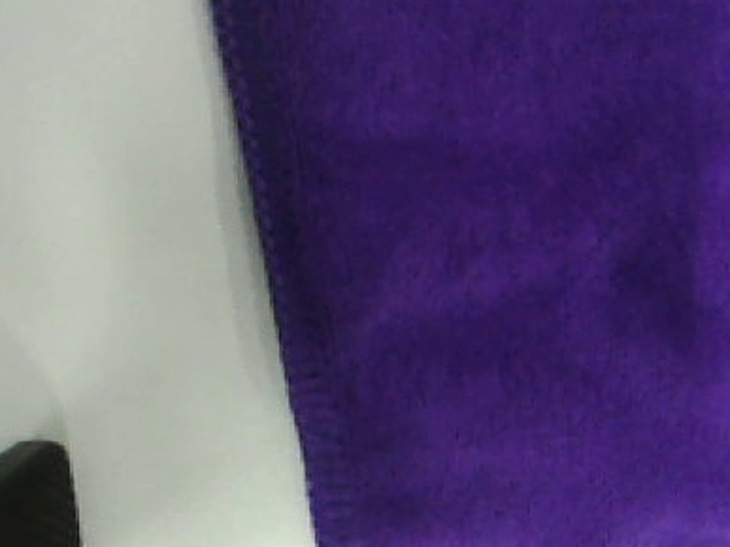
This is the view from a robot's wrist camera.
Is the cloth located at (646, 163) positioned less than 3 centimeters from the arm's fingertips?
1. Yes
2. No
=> 2.
